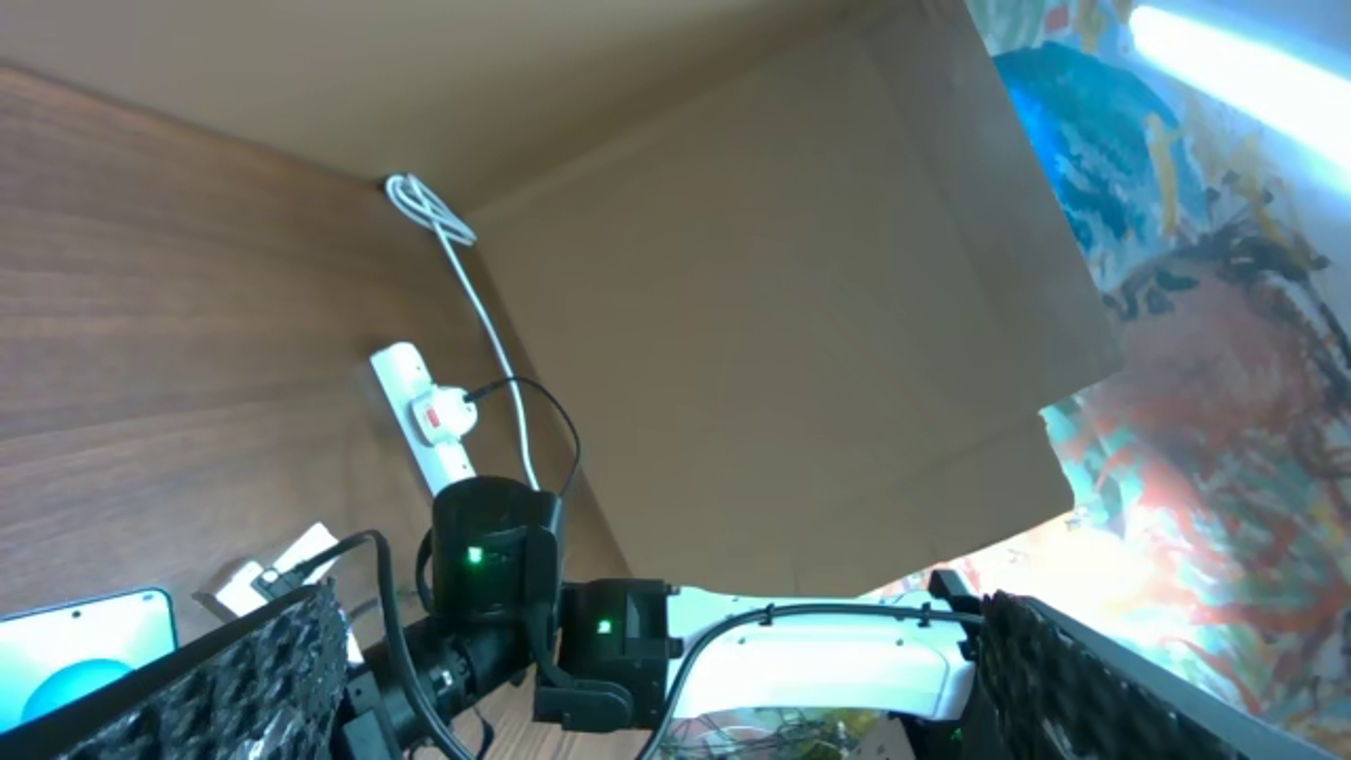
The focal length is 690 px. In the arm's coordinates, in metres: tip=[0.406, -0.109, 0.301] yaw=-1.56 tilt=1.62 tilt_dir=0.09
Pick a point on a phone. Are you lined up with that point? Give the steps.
Phone: pixel (72, 644)
Where the gripper would land if lowered straight down: below the picture
Offset right in the picture ~ 0.010 m
Offset up in the picture ~ 0.169 m
Picture right, in the arm's axes = (cos(yaw), sin(yaw)) = (cos(-1.56), sin(-1.56)) = (0.011, -1.000)
Picture up, in the arm's axes = (-sin(yaw), cos(yaw)) = (1.000, 0.011)
Move = offset right * picture right + offset up * picture up = 0.010 * (0.011, -1.000) + 0.169 * (1.000, 0.011) = (0.169, -0.008) m
Goal = tip + move = (0.406, -0.109) + (0.169, -0.008) = (0.575, -0.117) m
Length of the move = sqrt(0.169**2 + (-0.008)**2) = 0.169 m
Lined up (within 0.02 m)? 0.169 >= 0.02, so no
